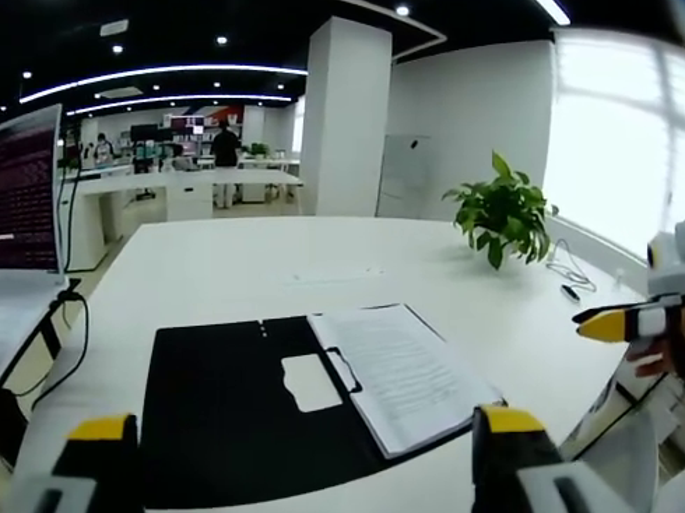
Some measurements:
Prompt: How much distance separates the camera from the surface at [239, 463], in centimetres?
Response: 23.7 centimetres

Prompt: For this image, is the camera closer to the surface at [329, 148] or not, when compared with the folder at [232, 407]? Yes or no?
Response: no

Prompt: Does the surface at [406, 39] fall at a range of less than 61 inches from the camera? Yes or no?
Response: no

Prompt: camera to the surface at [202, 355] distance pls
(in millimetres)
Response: 383 millimetres

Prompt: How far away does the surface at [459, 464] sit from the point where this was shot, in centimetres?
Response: 26.3 centimetres

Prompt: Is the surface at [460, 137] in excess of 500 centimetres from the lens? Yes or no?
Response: no

